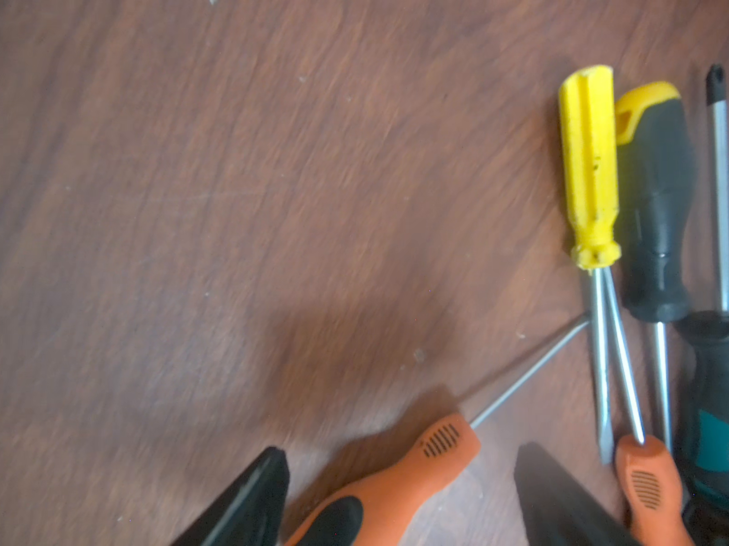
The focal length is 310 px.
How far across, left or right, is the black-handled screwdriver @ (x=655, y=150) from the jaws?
92 mm to the right
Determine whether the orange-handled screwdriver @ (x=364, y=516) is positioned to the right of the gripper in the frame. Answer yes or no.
no
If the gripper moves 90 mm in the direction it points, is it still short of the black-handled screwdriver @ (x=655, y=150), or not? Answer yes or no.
no
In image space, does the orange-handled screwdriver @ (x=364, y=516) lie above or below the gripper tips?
below
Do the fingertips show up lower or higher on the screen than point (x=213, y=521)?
higher
